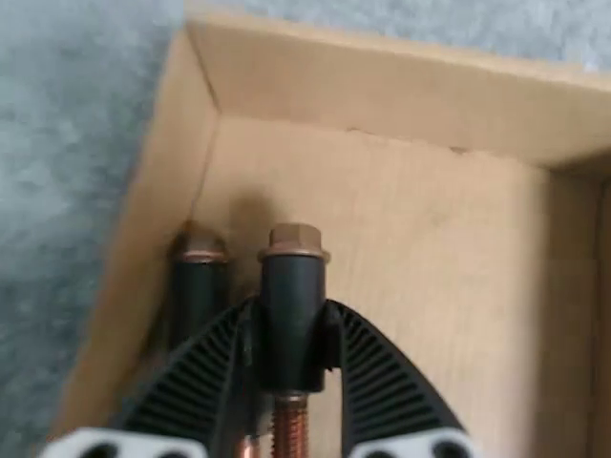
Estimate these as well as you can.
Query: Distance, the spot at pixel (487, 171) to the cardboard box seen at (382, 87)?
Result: Around 60 millimetres.
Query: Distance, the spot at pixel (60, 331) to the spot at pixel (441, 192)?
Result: Around 149 millimetres.
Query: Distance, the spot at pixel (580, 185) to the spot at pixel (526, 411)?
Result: Around 87 millimetres.
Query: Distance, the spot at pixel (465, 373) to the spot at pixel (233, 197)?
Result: Around 106 millimetres.
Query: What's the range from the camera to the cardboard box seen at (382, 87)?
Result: The camera is 138 millimetres from the cardboard box seen at (382, 87).
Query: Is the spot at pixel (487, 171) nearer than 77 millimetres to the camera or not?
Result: No
